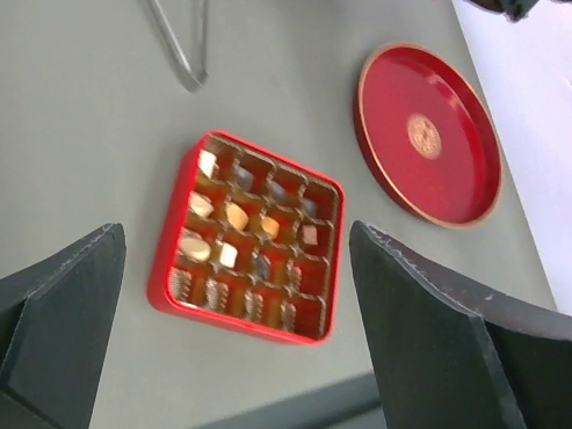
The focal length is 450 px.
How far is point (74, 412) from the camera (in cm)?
10.5
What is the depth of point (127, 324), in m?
0.425
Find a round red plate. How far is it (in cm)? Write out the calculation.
Location: (425, 128)
Edges: (382, 49), (470, 224)
Span in pixels = √((470 - 382)² + (224 - 49)²) = 196 px
Real span ≈ 30.0 cm
Distance from the camera = focal length × real span / span in pixels = 450 × 30.0 / 196 = 68.9 cm
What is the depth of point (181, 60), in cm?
54.1
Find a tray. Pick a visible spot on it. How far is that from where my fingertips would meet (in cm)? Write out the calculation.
Where the fingertips would meet: pixel (236, 233), depth ≈ 14.9 cm
Tray: pixel (265, 283), depth ≈ 48.5 cm
Ahead = object depth - fingertip depth = 48.5 - 14.9 = 33.6 cm
Right of the fingertips ≈ 3.3 cm
Down from the fingertips ≈ 9.7 cm
Total distance = √(ahead² + right² + down²) = √(33.6² + 3.3² + 9.7²) = 35.1 cm
